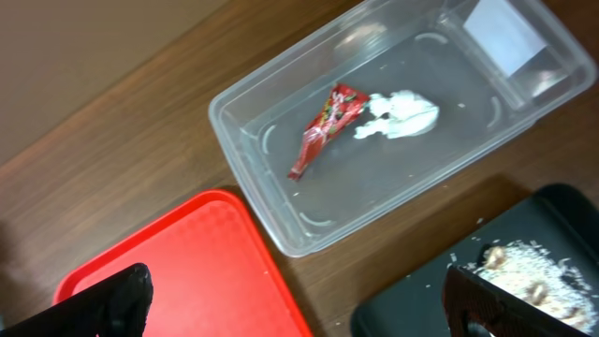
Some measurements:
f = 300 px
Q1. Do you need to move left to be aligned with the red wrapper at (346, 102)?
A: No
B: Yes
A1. A

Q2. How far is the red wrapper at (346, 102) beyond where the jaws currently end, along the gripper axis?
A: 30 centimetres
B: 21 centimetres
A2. A

